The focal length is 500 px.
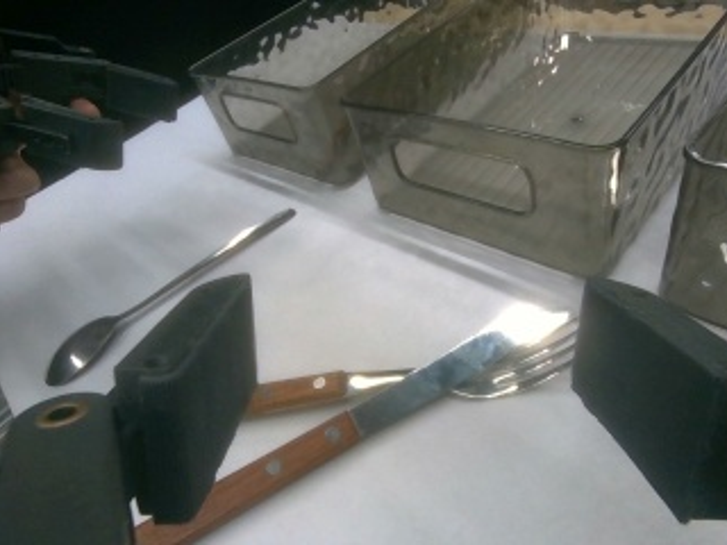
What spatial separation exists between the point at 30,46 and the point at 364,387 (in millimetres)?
267

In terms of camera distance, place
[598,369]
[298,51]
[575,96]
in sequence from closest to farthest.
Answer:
[598,369] < [575,96] < [298,51]

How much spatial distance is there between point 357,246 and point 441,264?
0.185ft

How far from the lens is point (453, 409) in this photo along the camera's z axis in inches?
8.26

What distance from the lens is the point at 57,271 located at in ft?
1.230

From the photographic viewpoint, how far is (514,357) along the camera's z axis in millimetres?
217

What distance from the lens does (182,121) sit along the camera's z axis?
0.519 m

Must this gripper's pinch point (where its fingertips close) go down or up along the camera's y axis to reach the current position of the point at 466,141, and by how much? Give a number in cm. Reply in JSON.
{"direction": "up", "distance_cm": 6.7}

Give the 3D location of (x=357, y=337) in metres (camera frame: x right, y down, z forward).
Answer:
(-0.003, 0.033, 0.252)

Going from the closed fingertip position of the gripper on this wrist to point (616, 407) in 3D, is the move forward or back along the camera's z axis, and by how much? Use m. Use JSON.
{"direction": "back", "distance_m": 0.026}

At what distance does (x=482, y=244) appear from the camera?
10.68 inches

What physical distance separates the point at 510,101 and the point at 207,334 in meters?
0.351

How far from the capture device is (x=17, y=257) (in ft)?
1.333

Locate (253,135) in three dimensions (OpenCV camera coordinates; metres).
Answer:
(-0.085, -0.107, 0.384)

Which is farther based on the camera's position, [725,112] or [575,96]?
[575,96]

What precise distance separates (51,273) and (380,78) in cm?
28.6

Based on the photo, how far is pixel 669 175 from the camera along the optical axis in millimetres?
251

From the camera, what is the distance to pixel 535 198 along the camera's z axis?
0.728 ft

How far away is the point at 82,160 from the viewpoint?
0.224m

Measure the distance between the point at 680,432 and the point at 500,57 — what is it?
35.8cm

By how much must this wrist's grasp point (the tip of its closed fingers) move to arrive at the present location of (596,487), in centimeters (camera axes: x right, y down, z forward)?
(7.3, 7.0, 6.1)

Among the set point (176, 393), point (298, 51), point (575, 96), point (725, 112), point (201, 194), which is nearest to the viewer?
point (176, 393)

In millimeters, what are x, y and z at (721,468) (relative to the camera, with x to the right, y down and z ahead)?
(50, 27, 67)

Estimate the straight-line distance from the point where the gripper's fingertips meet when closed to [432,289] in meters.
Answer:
0.152

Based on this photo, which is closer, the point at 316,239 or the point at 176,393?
the point at 176,393

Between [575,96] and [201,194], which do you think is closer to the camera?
[575,96]

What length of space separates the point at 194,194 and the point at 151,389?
0.367 meters
